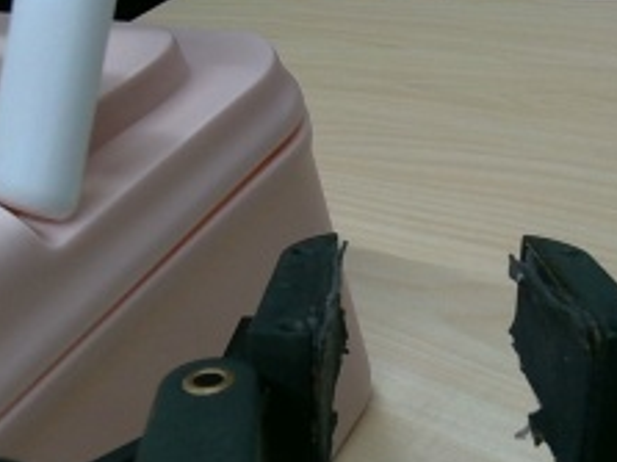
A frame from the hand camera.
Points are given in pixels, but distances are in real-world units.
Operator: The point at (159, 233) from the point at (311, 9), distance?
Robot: Looks like 0.505 metres.
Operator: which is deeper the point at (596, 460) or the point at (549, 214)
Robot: The point at (549, 214) is further away.
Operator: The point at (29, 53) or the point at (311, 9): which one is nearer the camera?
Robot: the point at (29, 53)
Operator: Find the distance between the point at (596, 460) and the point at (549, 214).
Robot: Roughly 0.241 metres in a straight line.
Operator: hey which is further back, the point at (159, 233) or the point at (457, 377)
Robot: That's the point at (457, 377).
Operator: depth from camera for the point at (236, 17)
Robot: Estimated at 0.613 metres.
